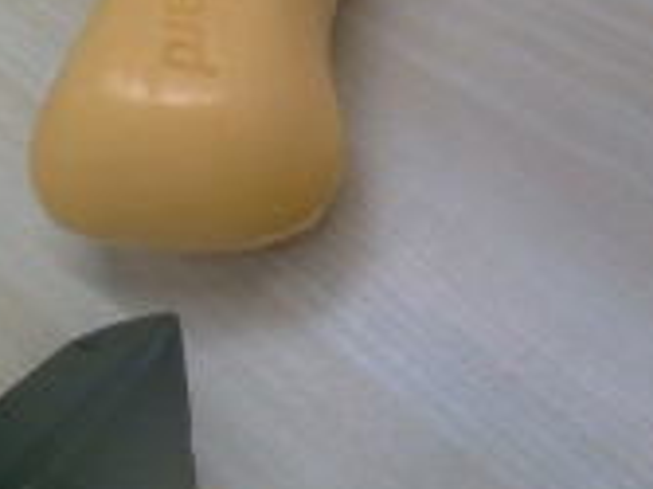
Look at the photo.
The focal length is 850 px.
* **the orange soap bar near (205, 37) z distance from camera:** 0.141 m.
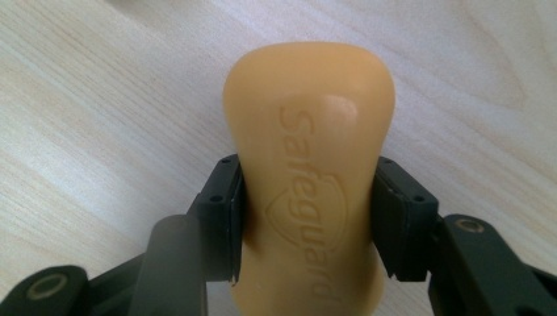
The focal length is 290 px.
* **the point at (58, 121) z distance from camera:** 0.107 m.
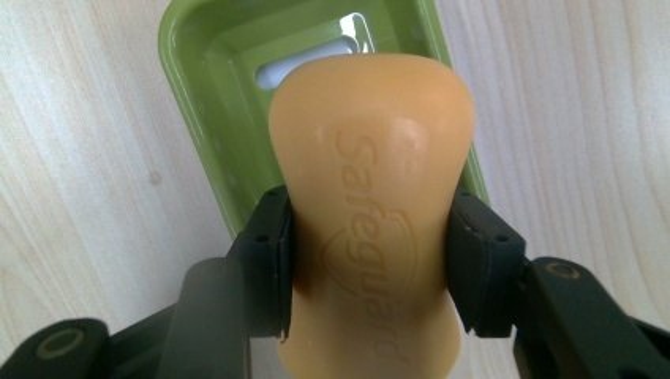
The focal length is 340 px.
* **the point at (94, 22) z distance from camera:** 0.144 m.
